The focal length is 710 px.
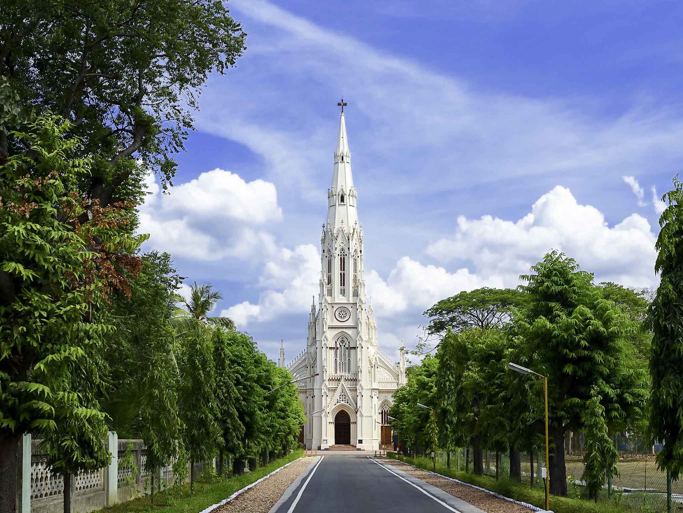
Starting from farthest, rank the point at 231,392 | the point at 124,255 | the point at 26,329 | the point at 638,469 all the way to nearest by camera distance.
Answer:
the point at 638,469, the point at 231,392, the point at 124,255, the point at 26,329

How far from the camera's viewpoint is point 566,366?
851 inches

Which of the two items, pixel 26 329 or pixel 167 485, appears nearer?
pixel 26 329

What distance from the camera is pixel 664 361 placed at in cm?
1505

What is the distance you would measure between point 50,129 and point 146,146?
10322mm

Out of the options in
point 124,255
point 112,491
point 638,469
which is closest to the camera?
point 124,255

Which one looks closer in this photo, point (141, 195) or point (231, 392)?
point (141, 195)

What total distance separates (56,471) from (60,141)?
19.9ft

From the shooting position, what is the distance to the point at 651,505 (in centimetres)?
2128

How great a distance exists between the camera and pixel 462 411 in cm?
3516

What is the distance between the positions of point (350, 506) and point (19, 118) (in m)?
14.6

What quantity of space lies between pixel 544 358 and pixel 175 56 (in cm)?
1484

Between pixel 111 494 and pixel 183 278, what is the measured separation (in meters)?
10.1

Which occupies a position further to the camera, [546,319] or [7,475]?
[546,319]

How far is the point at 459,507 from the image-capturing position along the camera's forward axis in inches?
862

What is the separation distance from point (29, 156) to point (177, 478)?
14552 millimetres

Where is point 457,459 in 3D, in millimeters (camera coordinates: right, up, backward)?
(6735, -11807, -41469)

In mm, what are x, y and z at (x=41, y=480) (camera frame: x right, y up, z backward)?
(-6656, -4959, -15805)

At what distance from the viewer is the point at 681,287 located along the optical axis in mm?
14781

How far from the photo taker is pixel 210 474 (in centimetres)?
3259

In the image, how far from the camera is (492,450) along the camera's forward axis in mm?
30531

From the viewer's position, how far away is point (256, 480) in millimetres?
34188

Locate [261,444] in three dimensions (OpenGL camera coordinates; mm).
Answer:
(-4005, -9384, -35531)
